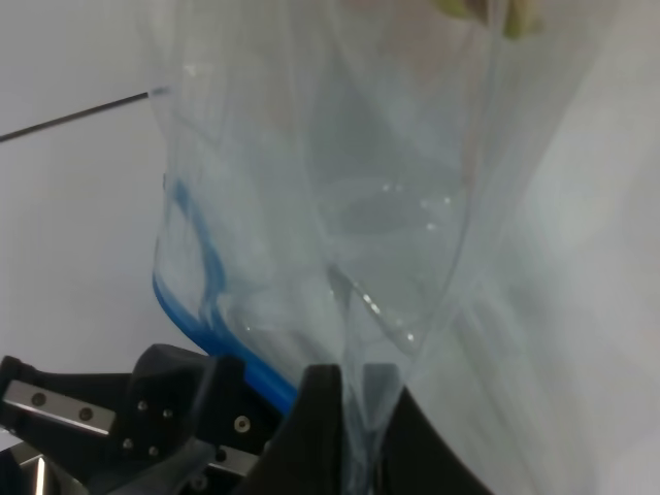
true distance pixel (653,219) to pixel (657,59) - 5cm
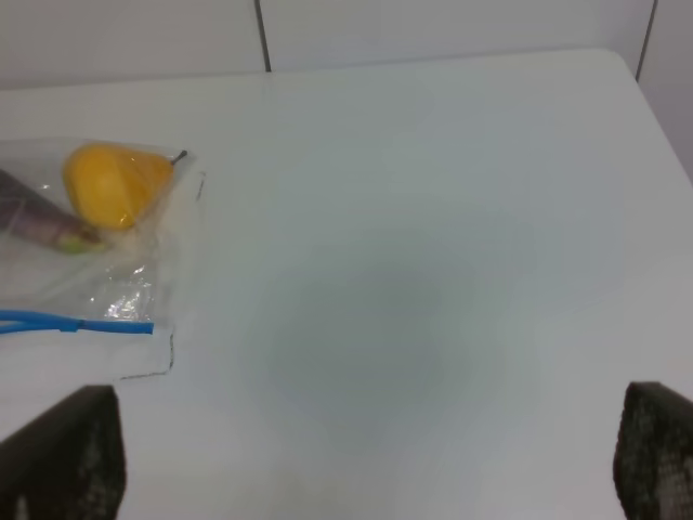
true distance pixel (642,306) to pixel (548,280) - 6cm
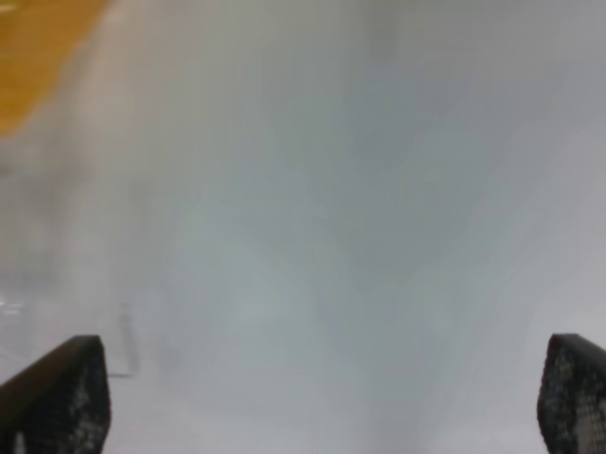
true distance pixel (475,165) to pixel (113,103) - 15cm
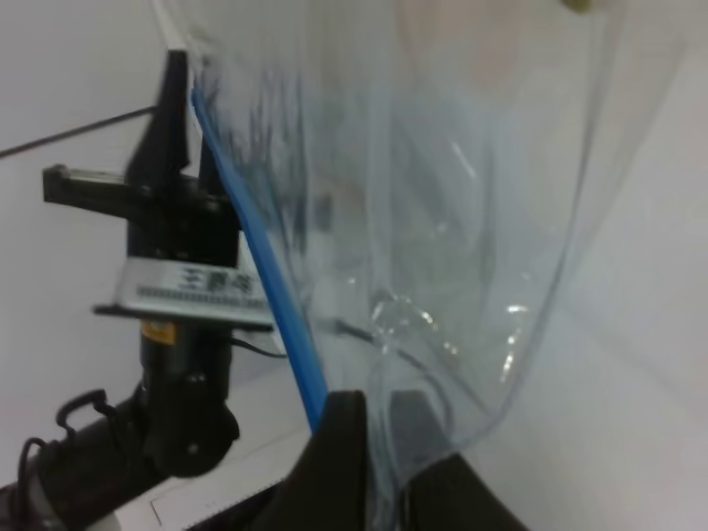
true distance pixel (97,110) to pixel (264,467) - 76cm
